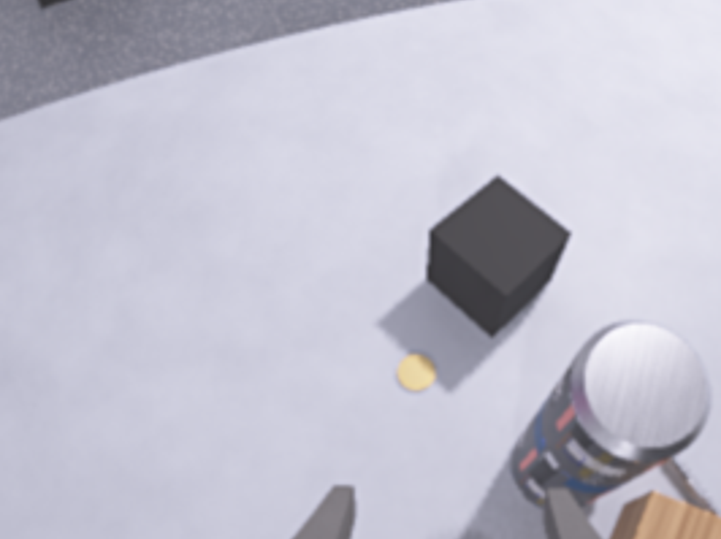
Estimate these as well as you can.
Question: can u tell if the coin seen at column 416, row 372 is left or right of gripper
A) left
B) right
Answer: A

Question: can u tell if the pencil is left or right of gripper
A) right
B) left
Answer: A

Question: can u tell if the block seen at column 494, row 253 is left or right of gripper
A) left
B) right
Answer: B

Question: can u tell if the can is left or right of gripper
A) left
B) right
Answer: B

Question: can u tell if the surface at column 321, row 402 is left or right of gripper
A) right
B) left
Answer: B

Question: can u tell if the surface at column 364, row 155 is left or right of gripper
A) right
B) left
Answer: B

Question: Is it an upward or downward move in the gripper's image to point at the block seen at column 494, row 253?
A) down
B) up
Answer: B

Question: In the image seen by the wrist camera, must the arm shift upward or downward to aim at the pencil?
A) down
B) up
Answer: A

